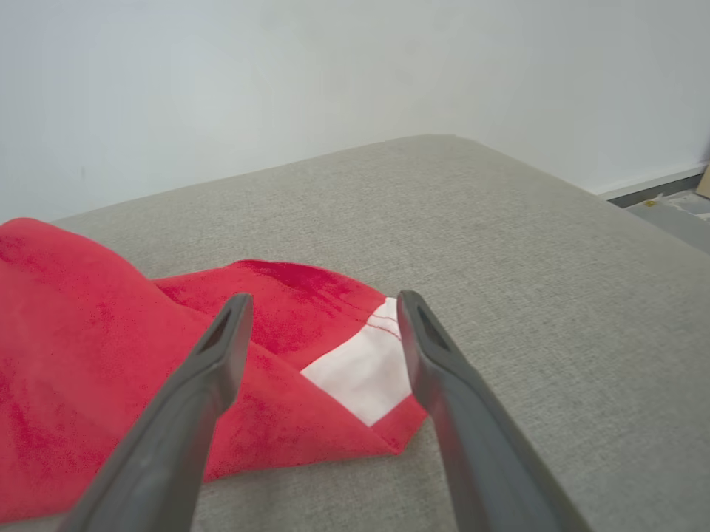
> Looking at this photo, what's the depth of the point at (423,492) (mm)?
129mm
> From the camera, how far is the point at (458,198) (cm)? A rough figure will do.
30cm
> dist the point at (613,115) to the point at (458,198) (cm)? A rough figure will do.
67cm
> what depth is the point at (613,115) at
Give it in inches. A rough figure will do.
30in
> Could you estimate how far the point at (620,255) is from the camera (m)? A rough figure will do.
0.23m
